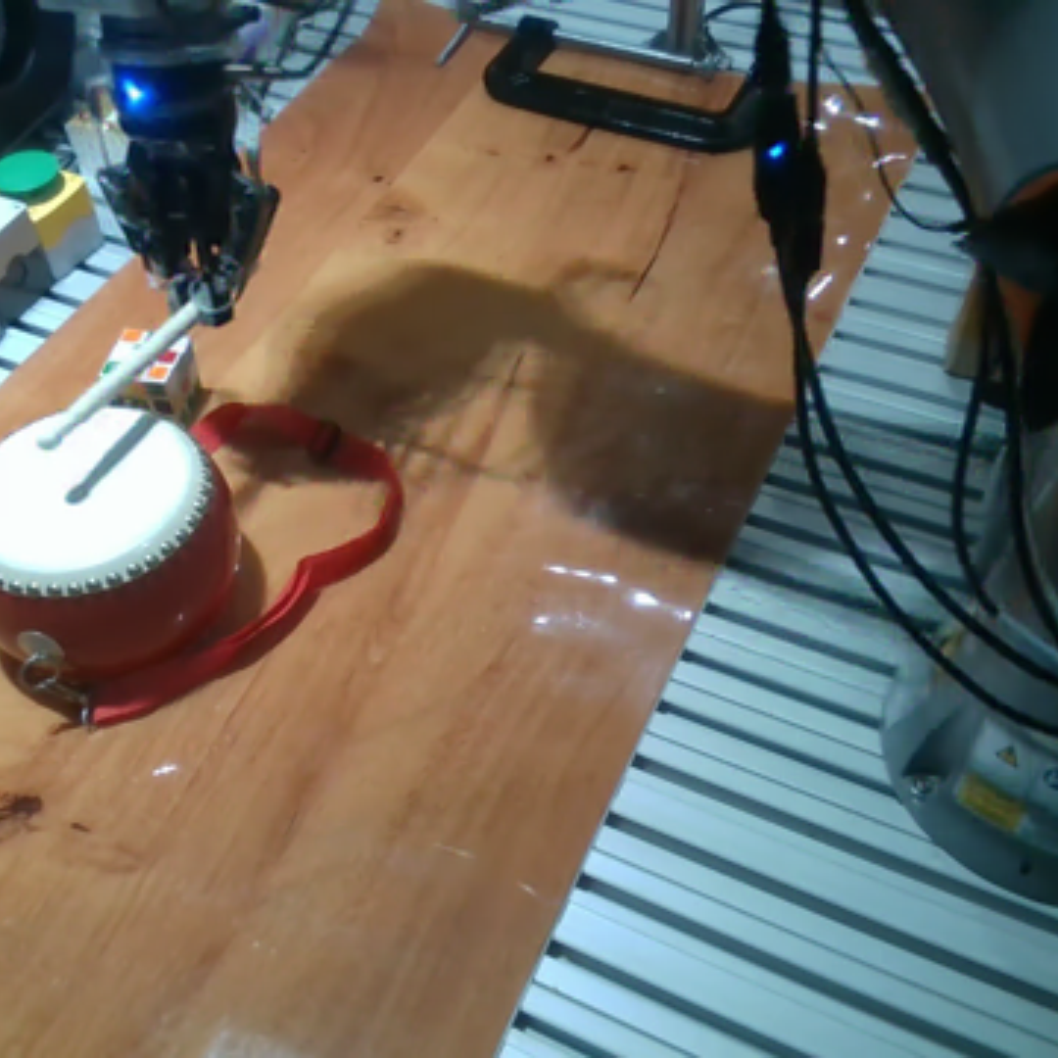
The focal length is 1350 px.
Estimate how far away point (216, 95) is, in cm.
84.2
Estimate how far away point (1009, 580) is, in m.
0.699
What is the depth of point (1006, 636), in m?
0.699
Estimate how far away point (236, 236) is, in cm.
87.2
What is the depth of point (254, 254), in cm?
89.7
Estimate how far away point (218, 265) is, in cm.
89.8
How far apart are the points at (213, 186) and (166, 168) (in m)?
0.038
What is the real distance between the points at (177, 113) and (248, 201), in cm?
6.7
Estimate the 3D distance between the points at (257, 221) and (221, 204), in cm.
2.7
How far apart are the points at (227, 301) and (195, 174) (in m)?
0.088
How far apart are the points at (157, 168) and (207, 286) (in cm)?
8.1
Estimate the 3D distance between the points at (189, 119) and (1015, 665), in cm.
57.6
